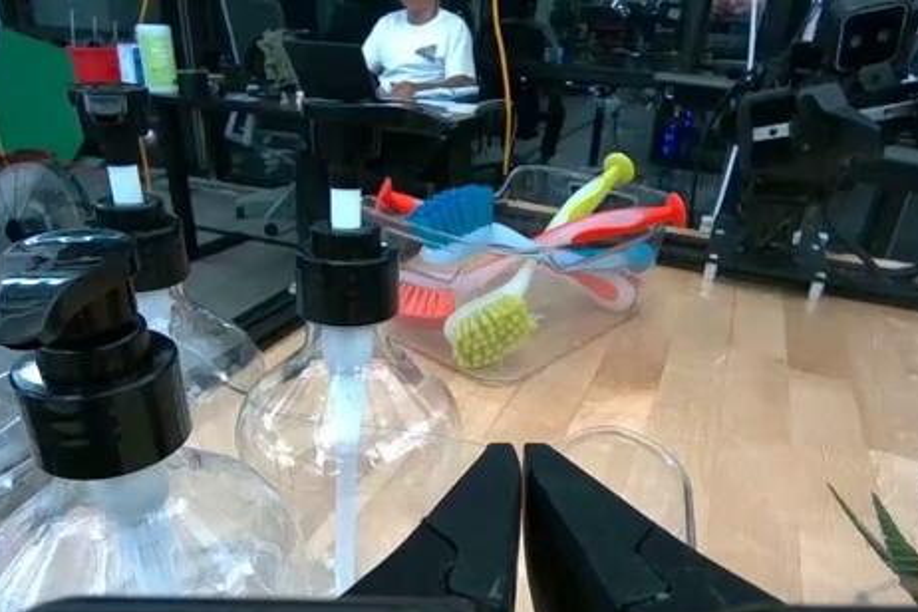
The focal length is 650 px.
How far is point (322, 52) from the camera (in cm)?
224.4
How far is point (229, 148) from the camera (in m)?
3.456
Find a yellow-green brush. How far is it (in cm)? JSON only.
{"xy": [487, 328], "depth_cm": 48.3}
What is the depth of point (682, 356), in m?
0.537
